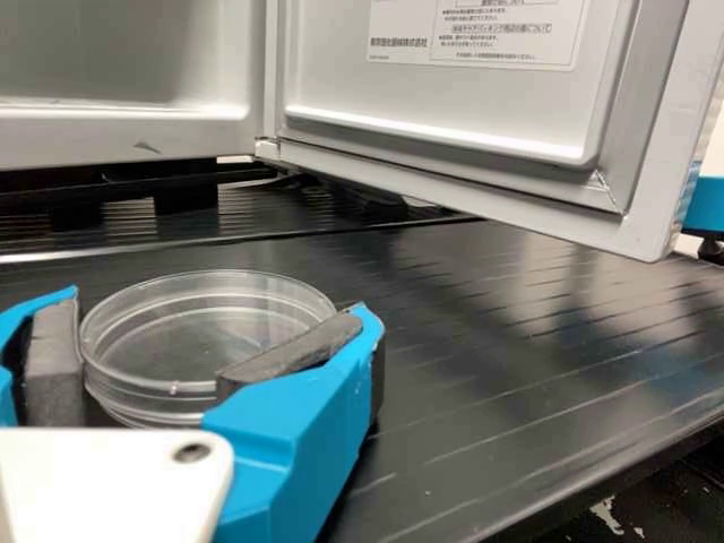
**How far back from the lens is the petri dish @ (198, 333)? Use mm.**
211 mm

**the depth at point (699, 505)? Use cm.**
35.9 cm

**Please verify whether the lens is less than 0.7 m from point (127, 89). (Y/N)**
Y

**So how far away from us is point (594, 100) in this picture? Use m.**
0.246 m

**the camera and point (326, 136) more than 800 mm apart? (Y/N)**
N

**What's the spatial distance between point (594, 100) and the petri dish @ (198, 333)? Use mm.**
213 mm

